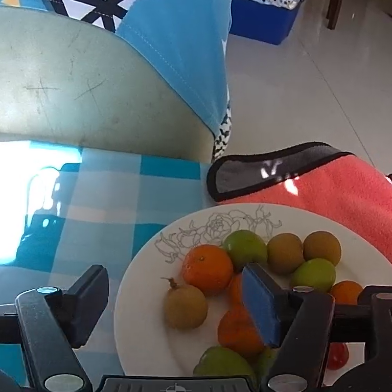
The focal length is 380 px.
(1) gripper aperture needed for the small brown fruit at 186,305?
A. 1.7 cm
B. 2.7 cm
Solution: B
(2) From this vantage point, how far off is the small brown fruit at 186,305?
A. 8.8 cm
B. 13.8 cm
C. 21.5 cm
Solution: C
